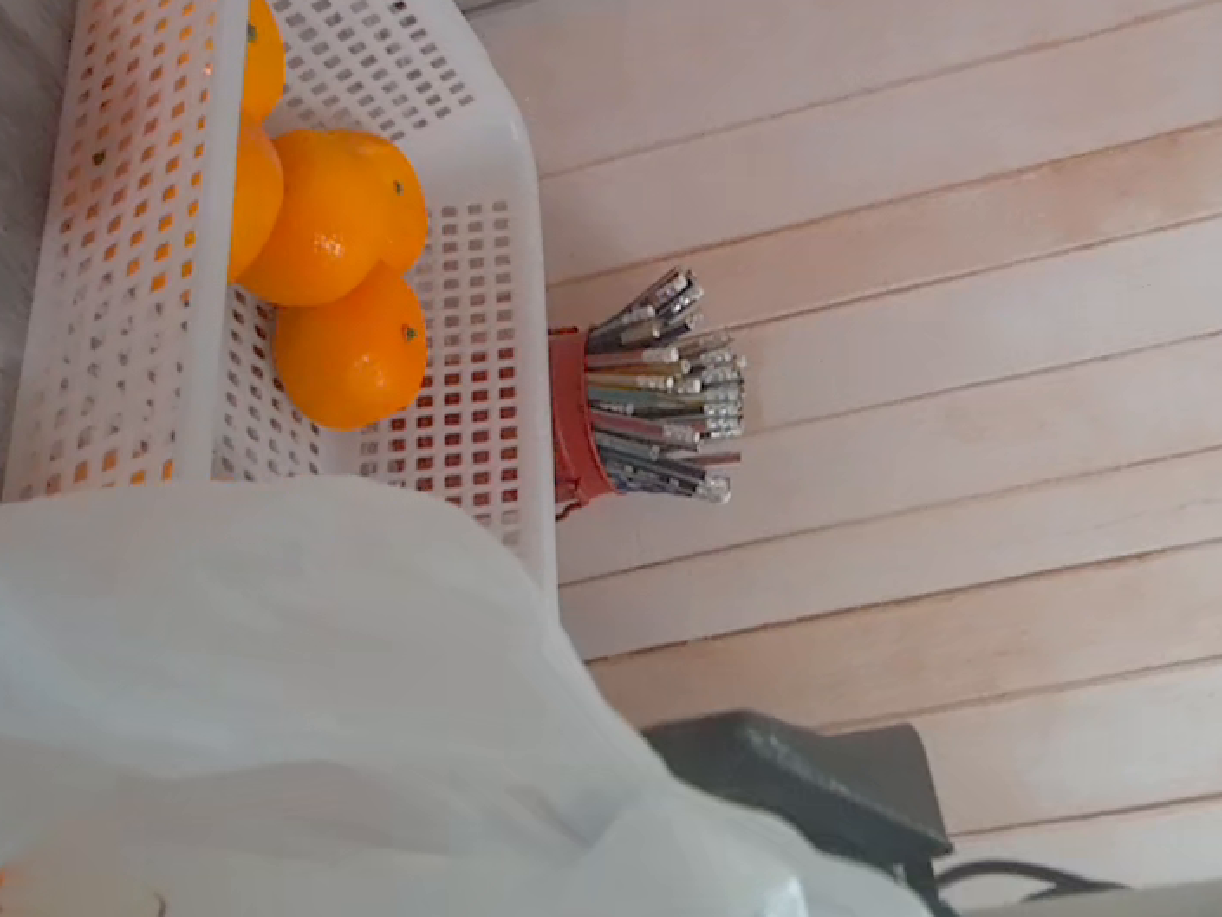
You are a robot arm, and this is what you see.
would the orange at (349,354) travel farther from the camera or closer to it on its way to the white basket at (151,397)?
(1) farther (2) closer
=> 2
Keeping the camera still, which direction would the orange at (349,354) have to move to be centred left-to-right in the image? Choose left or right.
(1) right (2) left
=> 1
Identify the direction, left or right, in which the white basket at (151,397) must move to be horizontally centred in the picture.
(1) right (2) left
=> 1
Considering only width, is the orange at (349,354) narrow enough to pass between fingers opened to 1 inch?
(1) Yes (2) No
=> 2
